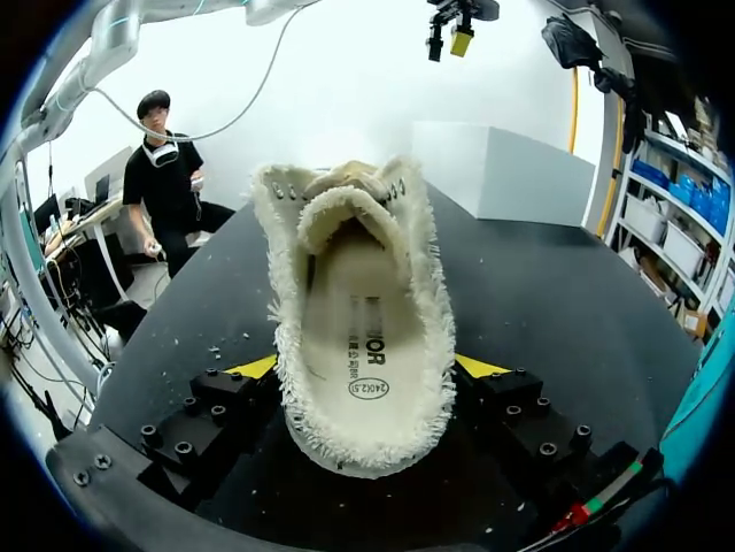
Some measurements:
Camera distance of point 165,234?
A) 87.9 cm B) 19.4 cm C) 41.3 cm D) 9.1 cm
A
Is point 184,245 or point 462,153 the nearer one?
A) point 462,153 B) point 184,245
A
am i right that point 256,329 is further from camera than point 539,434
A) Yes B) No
A
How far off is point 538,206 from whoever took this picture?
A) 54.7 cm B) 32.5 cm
B
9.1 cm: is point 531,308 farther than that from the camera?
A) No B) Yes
B
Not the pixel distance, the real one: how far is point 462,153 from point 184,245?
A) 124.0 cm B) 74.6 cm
A
